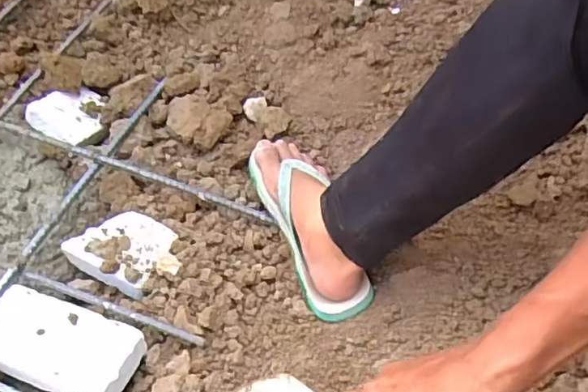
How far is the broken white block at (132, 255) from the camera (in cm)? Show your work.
Endpoints: (60, 245), (144, 292)
Actual size ≈ 12.8 cm
Apparent size = √((144 - 60)² + (292 - 245)²) = 96 px
Focal length ≈ 570 px
Distance = focal length · actual size / apparent size = 570 · 12.8 / 96 = 76.0 cm
